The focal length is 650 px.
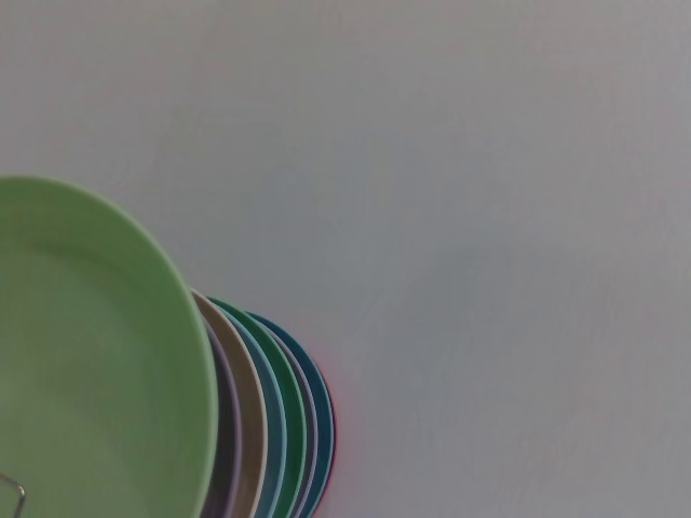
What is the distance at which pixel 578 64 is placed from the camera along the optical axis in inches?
20.74

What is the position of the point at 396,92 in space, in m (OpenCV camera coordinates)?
(0.037, -0.143, 0.557)

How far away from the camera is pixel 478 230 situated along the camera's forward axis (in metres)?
0.516

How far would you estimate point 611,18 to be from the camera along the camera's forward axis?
1.732ft

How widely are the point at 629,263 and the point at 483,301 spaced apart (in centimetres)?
10.9

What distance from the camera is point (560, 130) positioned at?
1.702 ft

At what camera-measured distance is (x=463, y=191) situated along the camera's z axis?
0.525 meters

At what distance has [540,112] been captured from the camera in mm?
526

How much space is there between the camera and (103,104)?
616 mm

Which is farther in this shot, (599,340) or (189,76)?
(189,76)

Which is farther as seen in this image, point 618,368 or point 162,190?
point 162,190

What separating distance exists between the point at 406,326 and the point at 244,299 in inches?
5.43

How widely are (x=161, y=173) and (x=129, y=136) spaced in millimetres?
51

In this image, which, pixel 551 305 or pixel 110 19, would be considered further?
pixel 110 19

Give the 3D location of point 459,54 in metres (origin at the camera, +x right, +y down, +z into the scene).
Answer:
(0.089, -0.173, 0.552)

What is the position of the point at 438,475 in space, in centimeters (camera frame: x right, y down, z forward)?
(6.3, 15.9, 48.5)

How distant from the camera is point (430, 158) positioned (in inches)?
21.16

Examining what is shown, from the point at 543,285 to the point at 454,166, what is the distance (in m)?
0.119

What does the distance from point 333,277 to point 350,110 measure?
0.147m

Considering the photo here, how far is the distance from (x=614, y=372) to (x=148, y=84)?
1.543 ft

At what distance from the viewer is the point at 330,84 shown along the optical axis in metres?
0.573
